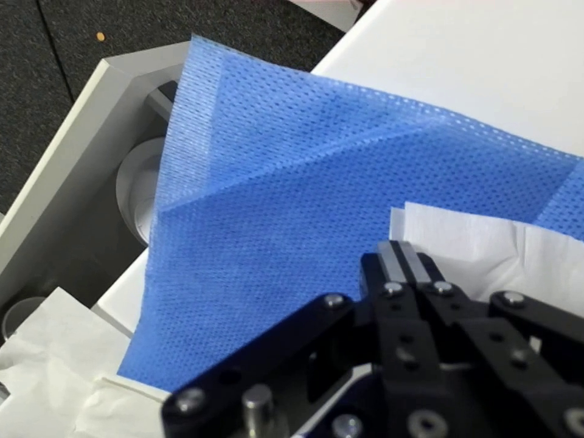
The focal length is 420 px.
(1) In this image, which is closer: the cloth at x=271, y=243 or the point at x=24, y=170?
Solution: cloth at x=271, y=243
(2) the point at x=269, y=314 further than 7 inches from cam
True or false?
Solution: true
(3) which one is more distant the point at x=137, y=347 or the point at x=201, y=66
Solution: point at x=137, y=347
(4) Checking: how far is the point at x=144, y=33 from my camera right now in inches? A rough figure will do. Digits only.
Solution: 43
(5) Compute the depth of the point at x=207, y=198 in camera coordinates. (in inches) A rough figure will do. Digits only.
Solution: 9
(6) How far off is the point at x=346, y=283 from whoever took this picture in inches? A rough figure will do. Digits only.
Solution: 10
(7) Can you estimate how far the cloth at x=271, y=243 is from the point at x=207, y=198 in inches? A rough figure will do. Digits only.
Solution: 2
